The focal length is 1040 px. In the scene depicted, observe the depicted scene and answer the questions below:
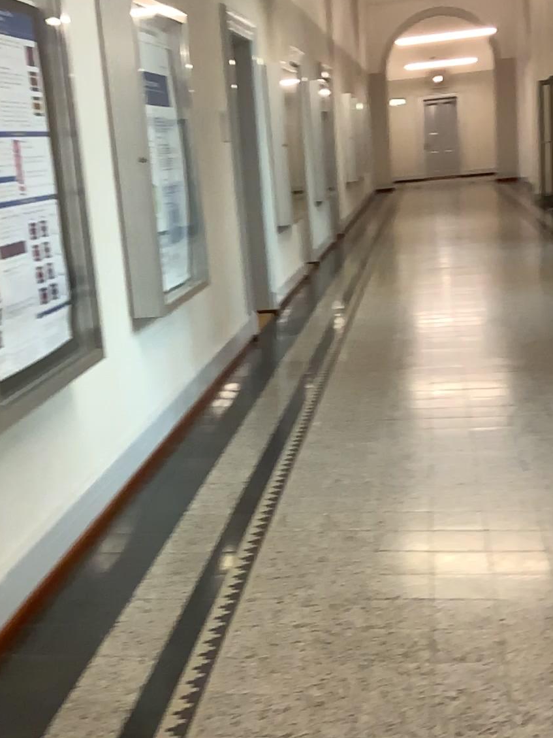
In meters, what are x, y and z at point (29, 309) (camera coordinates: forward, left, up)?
(3.51, 0.84, 0.20)

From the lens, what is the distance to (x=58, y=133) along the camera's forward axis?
3.83m

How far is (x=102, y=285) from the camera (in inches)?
171

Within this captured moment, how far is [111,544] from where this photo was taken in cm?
407

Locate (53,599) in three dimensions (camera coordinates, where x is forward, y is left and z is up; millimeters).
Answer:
(3573, 768, -791)

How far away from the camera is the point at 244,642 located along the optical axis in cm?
316

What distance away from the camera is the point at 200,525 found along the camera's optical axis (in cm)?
416

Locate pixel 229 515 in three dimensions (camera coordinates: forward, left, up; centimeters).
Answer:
(423, 19, -59)

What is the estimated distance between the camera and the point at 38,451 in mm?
3762

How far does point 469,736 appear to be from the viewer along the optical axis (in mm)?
2620

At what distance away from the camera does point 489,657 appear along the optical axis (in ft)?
9.82

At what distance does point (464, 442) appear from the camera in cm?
496
